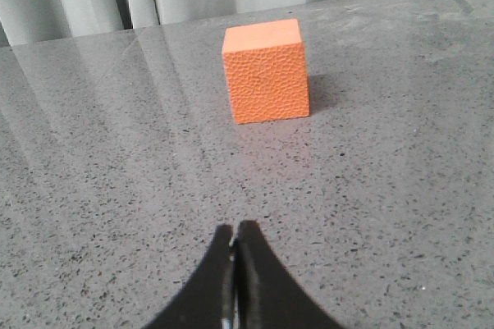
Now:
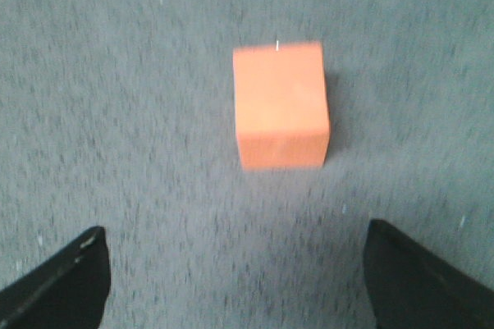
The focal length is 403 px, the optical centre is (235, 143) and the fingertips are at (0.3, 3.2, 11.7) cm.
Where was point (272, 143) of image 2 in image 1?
[254, 58]
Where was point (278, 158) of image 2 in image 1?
[265, 101]
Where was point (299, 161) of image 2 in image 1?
[285, 107]
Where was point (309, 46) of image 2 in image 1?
[288, 20]
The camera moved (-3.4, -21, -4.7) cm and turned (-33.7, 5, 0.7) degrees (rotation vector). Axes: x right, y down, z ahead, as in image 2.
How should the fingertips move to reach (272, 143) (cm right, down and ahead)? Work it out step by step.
Match in image 1: (254, 58)
Lens distortion: small
With the camera's turn undone = (254, 58) rotated by (33.7, -5, -0.7) degrees = (215, -269)
Parallax in y = -269 - 143 = -412 px
Pixels from centre = -269 - 143 = -412 px
Depth = (focal length * move down - pixels from centre * move ahead) / parallax = (403 * (-21) - (-412) * (-4.7)) / (-412) = (-8463 - 1936.4) / (-412) = -10399.4 / (-412) = 25.2 cm
Right of the camera = (x - centre x) * depth / focal length = (272 - 235) * 25.2 / 403 = 2.3 cm
Down from the camera = (y - centre y) * depth / focal length = (143 - 143) * 25.2 / 403 = 0.0 cm
From the fingertips = (right, down, depth) - fingertips = (2.3, 0.0, 25.2) - (0.3, 3.2, 11.7) = (2.0, -3.2, 13.5) cm
Is that point where the fingertips would close? no
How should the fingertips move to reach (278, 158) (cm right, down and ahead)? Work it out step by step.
Match in image 1: (265, 101)
Lens distortion: small
With the camera's turn undone = (265, 101) rotated by (33.7, -5, -0.7) degrees = (230, -191)
Parallax in y = -191 - 158 = -349 px
Pixels from centre = -191 - 143 = -334 px
Depth = (focal length * move down - pixels from centre * move ahead) / parallax = (403 * (-21) - (-334) * (-4.7)) / (-349) = (-8463 - 1569.8) / (-349) = -10032.8 / (-349) = 28.7 cm
Right of the camera = (x - centre x) * depth / focal length = (278 - 235) * 28.7 / 403 = 3.1 cm
Down from the camera = (y - centre y) * depth / focal length = (158 - 143) * 28.7 / 403 = 1.1 cm
From the fingertips = (right, down, depth) - fingertips = (3.1, 1.1, 28.7) - (0.3, 3.2, 11.7) = (2.8, -2.1, 17.0) cm
Is that point where the fingertips would close? no
